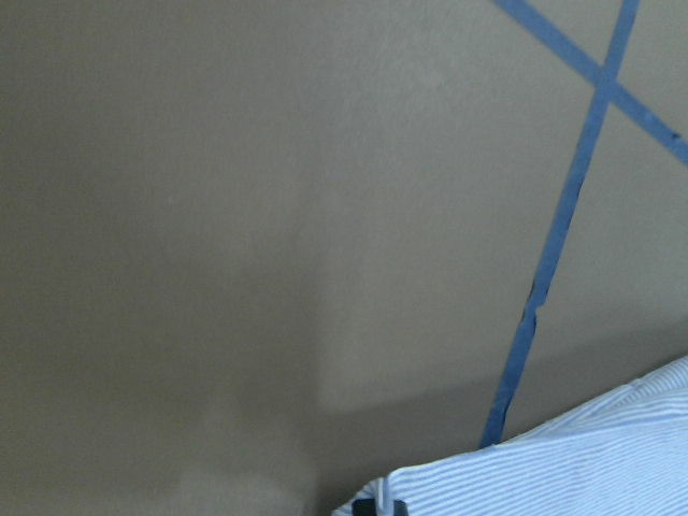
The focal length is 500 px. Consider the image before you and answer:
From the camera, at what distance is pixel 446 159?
0.620 feet

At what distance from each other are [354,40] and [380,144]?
3.6cm

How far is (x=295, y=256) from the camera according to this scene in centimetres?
16.6

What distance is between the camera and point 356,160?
173 millimetres

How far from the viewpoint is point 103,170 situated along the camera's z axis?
0.143 meters

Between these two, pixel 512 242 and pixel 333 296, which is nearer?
pixel 333 296

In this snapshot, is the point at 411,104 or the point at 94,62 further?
the point at 411,104

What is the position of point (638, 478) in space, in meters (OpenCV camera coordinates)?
(0.135, 0.101, 0.229)

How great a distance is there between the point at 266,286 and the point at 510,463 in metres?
0.119

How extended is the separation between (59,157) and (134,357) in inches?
2.41

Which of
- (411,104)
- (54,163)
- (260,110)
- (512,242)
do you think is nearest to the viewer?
(54,163)

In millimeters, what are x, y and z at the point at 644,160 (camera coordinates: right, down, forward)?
(142, -48, 237)

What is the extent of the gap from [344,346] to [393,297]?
2.6cm

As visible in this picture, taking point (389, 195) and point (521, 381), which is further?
point (521, 381)

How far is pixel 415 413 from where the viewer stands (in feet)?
0.633

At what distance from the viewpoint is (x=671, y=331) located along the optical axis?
0.254 meters

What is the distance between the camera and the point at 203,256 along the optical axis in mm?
156

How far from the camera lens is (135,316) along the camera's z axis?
0.493 feet

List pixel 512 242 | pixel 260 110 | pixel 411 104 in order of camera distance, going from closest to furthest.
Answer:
1. pixel 260 110
2. pixel 411 104
3. pixel 512 242

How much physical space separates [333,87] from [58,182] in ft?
0.294

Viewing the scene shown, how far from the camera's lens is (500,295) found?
206 mm

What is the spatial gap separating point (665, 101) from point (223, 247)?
0.224 metres

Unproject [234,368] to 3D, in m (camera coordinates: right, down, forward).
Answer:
(-0.036, 0.035, 0.163)
